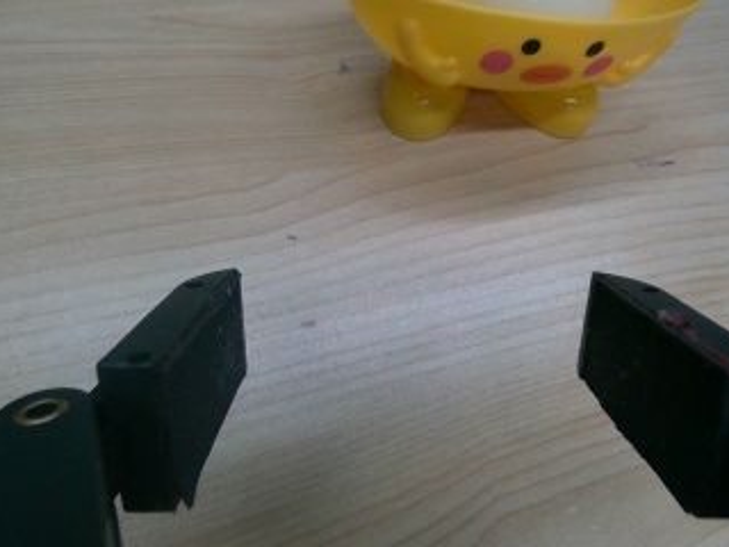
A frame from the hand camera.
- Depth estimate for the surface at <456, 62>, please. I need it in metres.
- 0.15 metres
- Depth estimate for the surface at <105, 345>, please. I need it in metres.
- 0.13 metres
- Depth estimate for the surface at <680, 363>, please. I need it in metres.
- 0.07 metres
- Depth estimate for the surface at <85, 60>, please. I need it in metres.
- 0.19 metres
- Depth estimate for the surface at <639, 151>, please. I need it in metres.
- 0.20 metres
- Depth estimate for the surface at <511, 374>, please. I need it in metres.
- 0.14 metres
